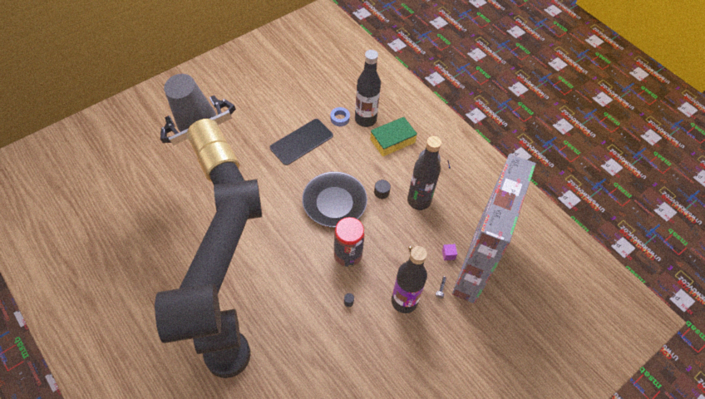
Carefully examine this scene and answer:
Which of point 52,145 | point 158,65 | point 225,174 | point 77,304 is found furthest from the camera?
point 158,65

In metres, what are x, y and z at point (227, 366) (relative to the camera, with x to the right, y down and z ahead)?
(-0.249, 0.333, 1.151)

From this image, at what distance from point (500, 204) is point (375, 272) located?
1.179 feet

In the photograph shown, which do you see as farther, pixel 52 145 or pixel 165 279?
pixel 52 145

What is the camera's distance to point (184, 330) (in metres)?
0.776

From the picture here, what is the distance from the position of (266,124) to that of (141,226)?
412mm

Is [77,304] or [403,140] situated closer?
[77,304]

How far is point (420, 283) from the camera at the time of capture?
1.143 metres

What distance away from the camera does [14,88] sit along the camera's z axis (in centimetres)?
136.2

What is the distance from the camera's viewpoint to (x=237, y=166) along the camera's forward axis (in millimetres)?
1084

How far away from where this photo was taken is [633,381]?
82.26 inches

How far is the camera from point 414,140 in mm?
1503

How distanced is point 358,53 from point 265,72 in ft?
0.907

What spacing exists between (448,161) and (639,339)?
23.42 inches

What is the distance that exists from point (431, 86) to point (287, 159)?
1.535 m

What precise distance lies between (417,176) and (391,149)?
19.7cm

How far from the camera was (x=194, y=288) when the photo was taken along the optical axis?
797 mm

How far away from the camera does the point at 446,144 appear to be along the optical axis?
151.6 cm

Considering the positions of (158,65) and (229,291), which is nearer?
(229,291)

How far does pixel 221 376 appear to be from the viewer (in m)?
1.164

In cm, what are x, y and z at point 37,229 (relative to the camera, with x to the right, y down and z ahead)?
(-72.7, 6.8, 133.7)

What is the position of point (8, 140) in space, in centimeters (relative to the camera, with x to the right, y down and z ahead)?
(-86.2, -14.9, 145.1)

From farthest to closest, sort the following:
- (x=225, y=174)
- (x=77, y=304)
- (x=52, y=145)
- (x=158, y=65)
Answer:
(x=158, y=65) → (x=52, y=145) → (x=77, y=304) → (x=225, y=174)
